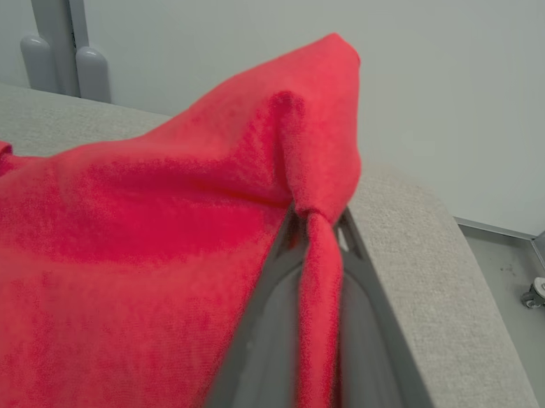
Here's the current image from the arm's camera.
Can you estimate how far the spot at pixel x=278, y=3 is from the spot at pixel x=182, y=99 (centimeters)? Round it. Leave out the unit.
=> 21
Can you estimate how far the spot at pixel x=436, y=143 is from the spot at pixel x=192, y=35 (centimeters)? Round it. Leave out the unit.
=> 44
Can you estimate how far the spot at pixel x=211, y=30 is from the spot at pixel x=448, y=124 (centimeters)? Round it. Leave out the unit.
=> 41
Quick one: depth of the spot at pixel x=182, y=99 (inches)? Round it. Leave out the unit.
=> 22
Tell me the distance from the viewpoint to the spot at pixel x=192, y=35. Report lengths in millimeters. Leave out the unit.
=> 469
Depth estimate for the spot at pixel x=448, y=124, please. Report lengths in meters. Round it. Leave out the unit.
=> 0.55
